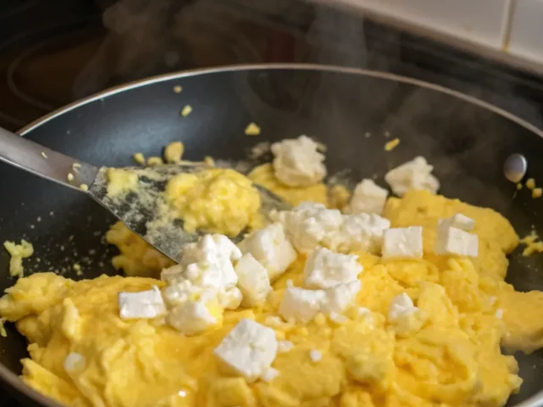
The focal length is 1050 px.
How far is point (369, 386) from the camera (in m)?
0.386
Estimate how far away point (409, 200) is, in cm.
49.3
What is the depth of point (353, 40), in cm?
59.2
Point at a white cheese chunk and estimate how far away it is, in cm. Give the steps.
Location: (332, 229)
Edges: (273, 219), (383, 234)
Apparent size = √((383 - 273)² + (234 - 219)²) = 111 px
Real size ≈ 4.8 cm
Distance = focal length × real size / apparent size = 1050 × 4.8 / 111 = 45.4 cm
